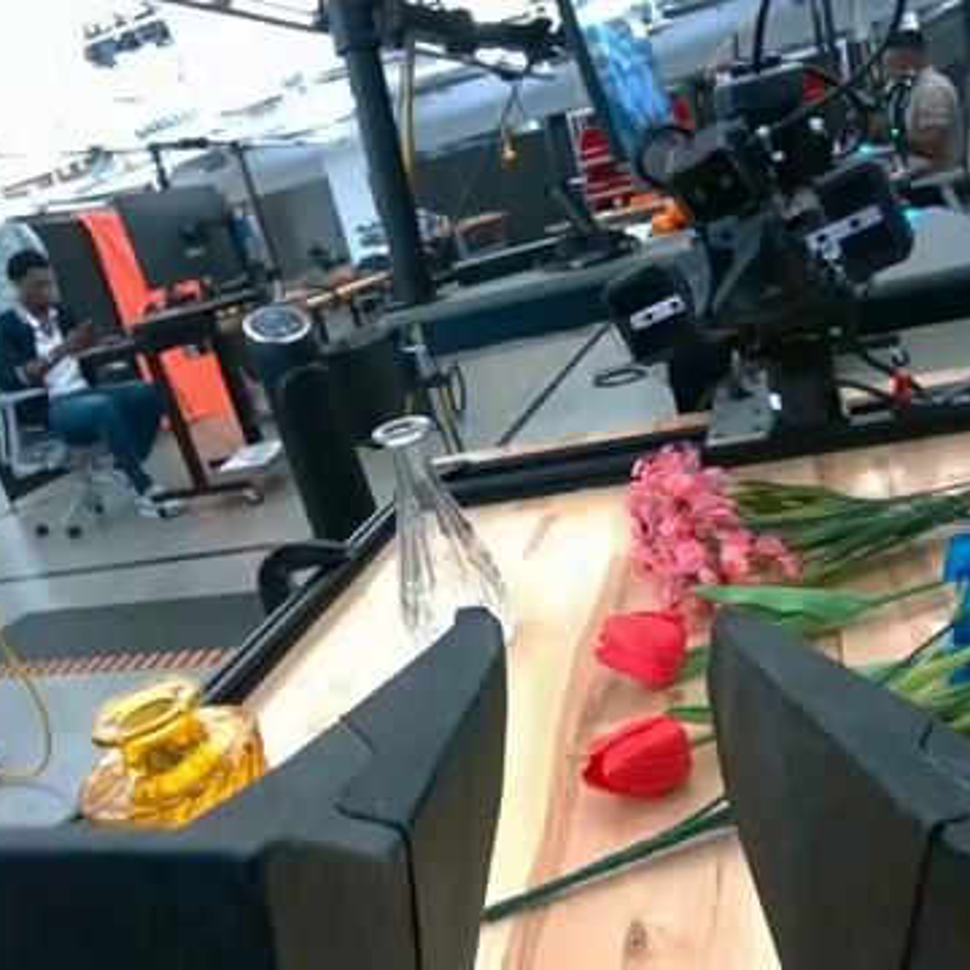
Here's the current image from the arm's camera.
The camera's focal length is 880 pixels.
Question: Would a small move of the gripper to the camera's right take it farther from the red flower at pixel (639, 648)?
Options: no | yes
Answer: no

Question: Is it untrue that the red flower at pixel (639, 648) is not right of the yellow vase?
Options: yes | no
Answer: yes

Question: Which side should I shove the yellow vase from, right or left, so it slides out of the frame across the more distant side edge?
Options: right | left
Answer: left

